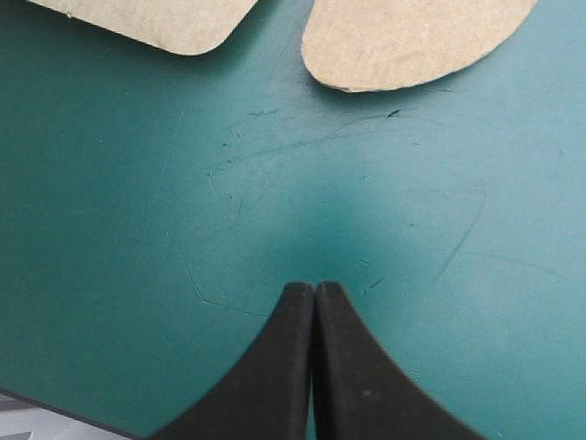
Point x=284, y=231 sits 241 millimetres from the camera.
The z-distance from the camera to point x=96, y=360 is 252 millimetres.
Of point x=275, y=419 and point x=233, y=18, the shallower in depth is point x=275, y=419.
